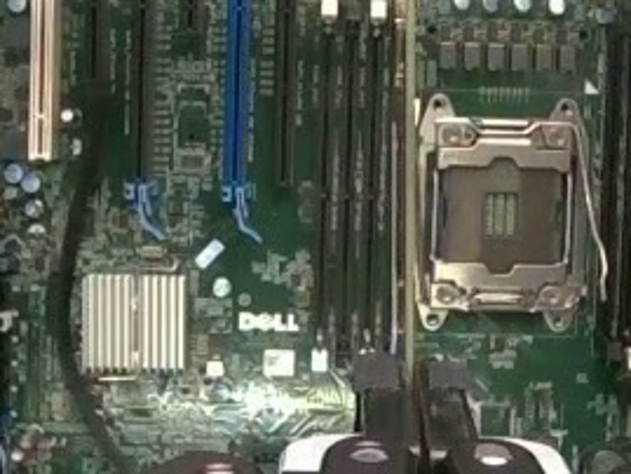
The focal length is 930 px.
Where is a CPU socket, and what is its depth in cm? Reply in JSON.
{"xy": [505, 179], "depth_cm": 40.2}
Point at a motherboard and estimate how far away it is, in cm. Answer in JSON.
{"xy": [374, 104], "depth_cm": 40.1}
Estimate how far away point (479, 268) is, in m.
0.40
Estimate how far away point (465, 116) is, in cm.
40.3
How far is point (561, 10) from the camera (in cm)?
39.5
